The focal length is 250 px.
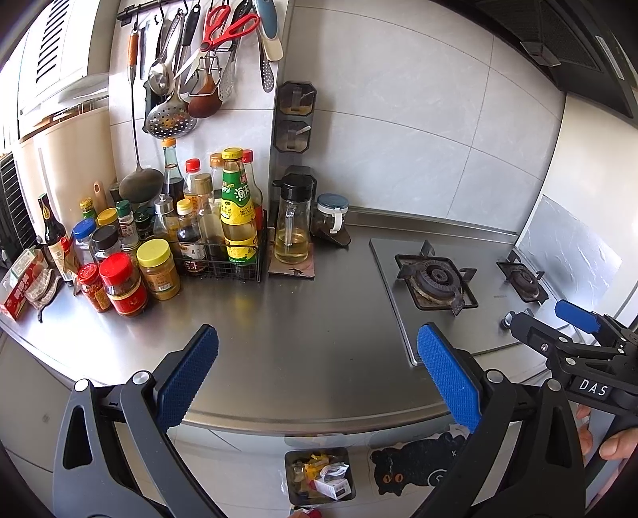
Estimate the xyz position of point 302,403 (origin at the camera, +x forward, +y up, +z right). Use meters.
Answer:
(0.323, -0.223, -0.025)

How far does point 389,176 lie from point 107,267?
747 millimetres

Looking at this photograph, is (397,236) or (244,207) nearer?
(244,207)

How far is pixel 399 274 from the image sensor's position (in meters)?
0.557

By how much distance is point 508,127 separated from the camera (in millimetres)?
567

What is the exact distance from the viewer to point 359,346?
42.2 cm

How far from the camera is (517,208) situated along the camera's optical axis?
77.7 centimetres

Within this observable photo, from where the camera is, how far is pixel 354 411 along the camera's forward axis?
32.2 cm

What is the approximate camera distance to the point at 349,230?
0.736 m

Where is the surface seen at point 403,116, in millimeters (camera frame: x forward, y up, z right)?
(570, 388, 233)

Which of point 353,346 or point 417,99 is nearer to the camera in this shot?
point 353,346

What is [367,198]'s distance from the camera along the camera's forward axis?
73.3 cm

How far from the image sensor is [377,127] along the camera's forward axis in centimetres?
59.2

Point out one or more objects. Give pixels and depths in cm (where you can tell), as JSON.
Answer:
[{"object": "steel countertop", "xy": [299, 319], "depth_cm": 45.4}, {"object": "small dark trash bin", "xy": [319, 474]}, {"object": "small jar", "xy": [331, 215], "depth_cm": 62.4}, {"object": "black cat mat", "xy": [415, 466]}, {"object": "oil jug", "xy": [293, 223], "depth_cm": 50.8}, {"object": "wire basket", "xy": [223, 259]}]

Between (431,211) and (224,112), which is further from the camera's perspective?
(431,211)

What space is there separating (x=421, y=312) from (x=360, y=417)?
266 millimetres

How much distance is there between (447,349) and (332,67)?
649 mm

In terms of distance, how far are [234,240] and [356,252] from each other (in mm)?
330
